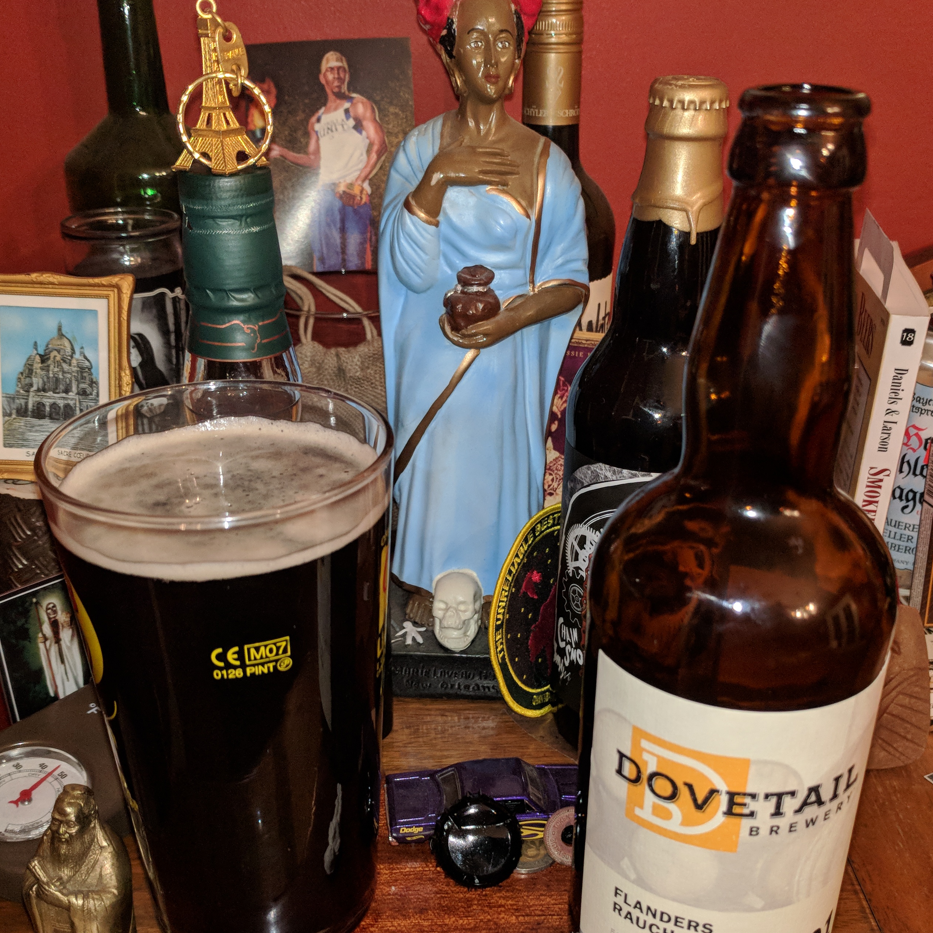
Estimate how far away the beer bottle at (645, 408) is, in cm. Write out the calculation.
Opposite edges: (687, 75), (569, 742)
True span ~ 28.6 cm
Span in pixels = sqrt((687 - 569)**2 + (742 - 75)**2) = 677 px
Focal length ~ 1120 px
Depth = focal length * true span / span in pixels = 1120 * 28.6 / 677 = 47.3 cm
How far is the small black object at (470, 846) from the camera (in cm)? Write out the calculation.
Opposite edges: (476, 794), (476, 887)
True span ~ 3.0 cm
Span in pixels = 887 - 794 = 93 px
Depth = focal length * true span / span in pixels = 1120 * 3.0 / 93 = 36.1 cm
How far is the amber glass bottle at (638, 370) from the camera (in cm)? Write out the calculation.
Opposite edges: (686, 75), (565, 738)
True span ~ 28.4 cm
Span in pixels = sqrt((686 - 565)**2 + (738 - 75)**2) = 674 px
Depth = focal length * true span / span in pixels = 1120 * 28.4 / 674 = 47.2 cm
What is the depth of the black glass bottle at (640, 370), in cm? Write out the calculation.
Opposite edges: (687, 76), (569, 740)
True span ~ 28.5 cm
Span in pixels = sqrt((687 - 569)**2 + (740 - 76)**2) = 674 px
Depth = focal length * true span / span in pixels = 1120 * 28.5 / 674 = 47.4 cm
